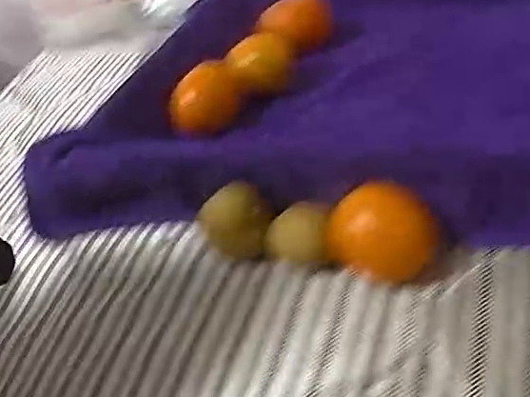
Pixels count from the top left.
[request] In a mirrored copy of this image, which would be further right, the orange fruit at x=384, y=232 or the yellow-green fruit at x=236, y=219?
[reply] the yellow-green fruit
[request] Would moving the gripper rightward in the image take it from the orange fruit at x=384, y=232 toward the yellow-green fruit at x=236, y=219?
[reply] no
